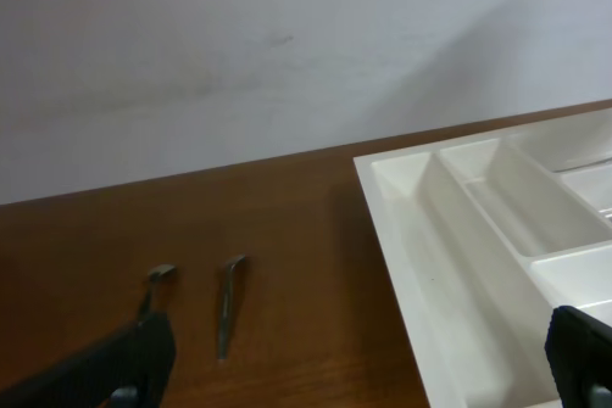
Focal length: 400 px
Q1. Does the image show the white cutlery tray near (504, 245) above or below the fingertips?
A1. Above.

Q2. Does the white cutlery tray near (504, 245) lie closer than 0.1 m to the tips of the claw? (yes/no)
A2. No.

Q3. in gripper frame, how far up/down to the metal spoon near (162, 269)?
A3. Down 0.176 m.

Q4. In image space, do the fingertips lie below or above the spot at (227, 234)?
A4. Below.

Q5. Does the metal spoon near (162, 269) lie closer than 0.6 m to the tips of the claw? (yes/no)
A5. Yes.

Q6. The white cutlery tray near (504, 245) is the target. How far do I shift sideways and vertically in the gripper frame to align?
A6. Right 0.105 m; down 0.095 m.

